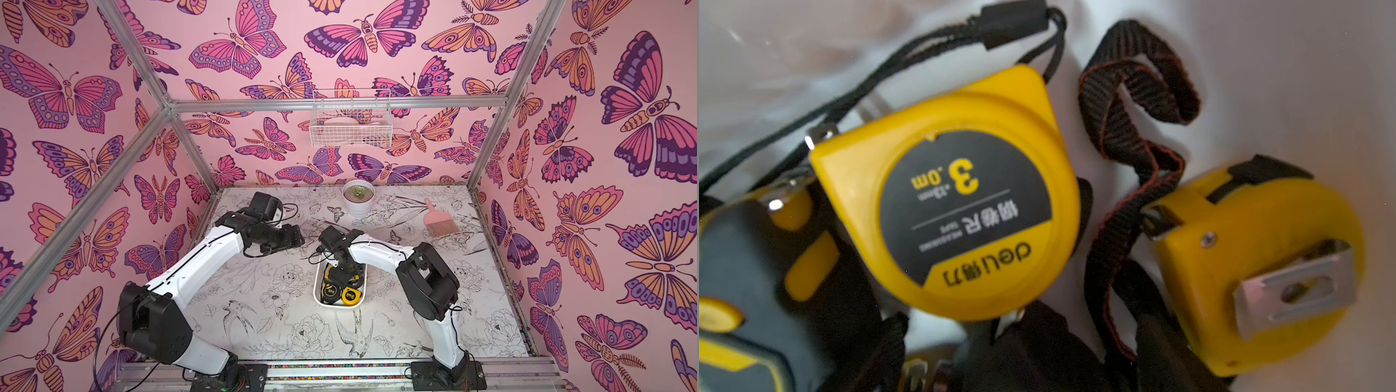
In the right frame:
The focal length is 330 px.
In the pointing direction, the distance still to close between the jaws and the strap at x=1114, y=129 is 3.2 centimeters.
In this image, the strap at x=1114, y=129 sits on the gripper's right.
